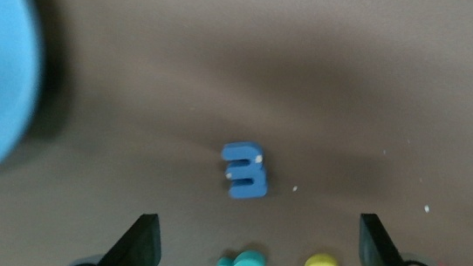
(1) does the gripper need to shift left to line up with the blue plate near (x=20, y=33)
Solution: Yes.
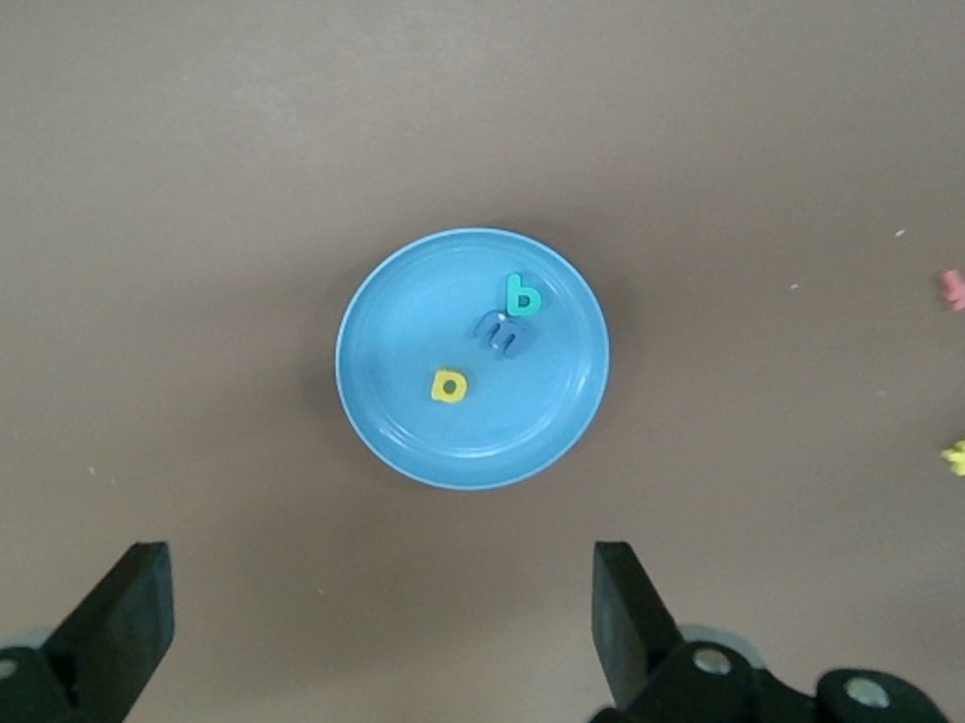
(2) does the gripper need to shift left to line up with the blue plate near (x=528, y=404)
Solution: No.
